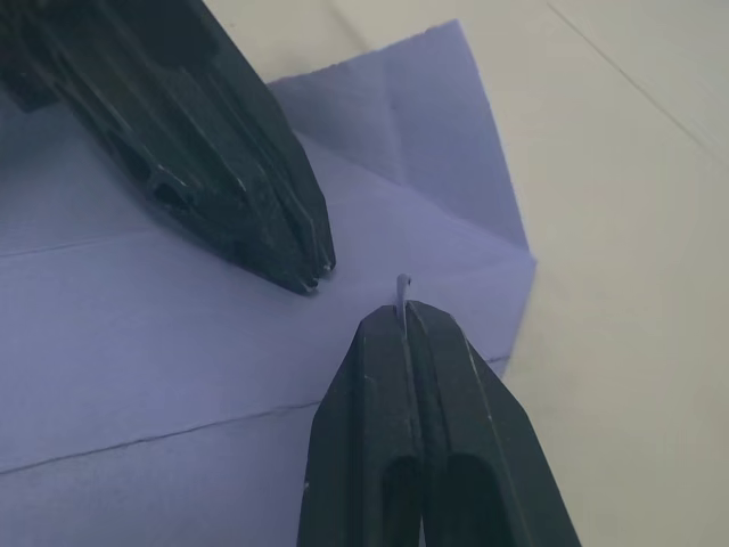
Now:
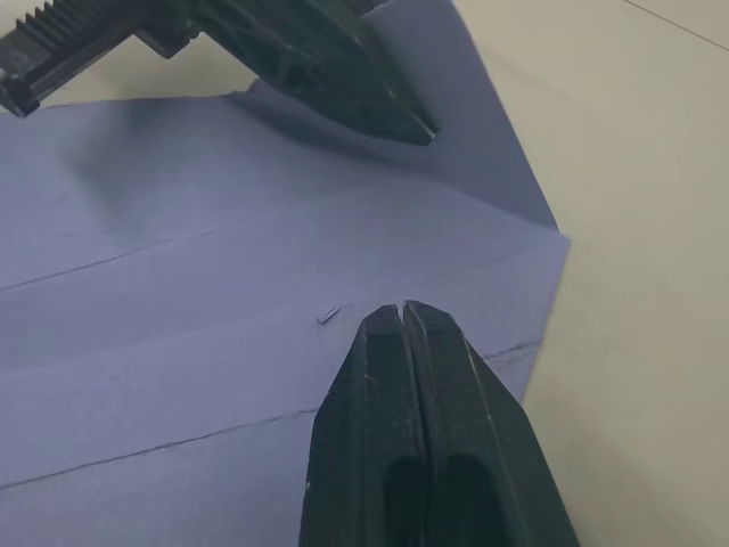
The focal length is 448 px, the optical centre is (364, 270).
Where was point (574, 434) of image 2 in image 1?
hidden
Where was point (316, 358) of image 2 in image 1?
[294, 389]
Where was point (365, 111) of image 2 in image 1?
moved
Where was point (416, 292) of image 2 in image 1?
hidden
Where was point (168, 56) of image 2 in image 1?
moved
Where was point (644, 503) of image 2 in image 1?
out of view
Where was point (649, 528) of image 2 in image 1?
out of view
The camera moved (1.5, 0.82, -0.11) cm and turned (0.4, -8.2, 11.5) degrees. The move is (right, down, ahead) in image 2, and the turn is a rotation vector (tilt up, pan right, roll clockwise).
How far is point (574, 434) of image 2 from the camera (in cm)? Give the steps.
Same point in image 1: hidden, so can't triangulate
Estimated depth ≈ 9.6 cm
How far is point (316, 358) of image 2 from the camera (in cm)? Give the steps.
Same point in image 1: (294, 389)
Lens distortion: small
With the camera's turn undone = (294, 389) rotated by (-0.4, 8.2, -11.5) degrees = (383, 396)
Parallax in x = 383 - 316 = 67 px
Pixels from centre = 383 - 364 = 19 px
Depth = (focal length * move right - pixels from centre * move ahead) / parallax = (448 * 1.5 - 19 * (-0.11)) / 67 = (672 - (-2.09)) / 67 = 674.09 / 67 = 10.1 cm
